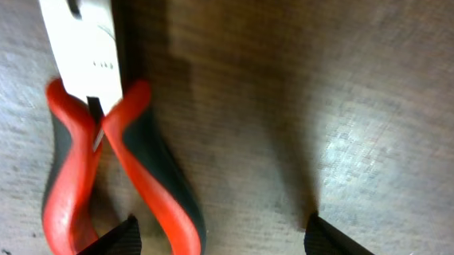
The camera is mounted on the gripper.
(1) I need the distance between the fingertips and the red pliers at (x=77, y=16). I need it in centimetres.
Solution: 7.9 centimeters
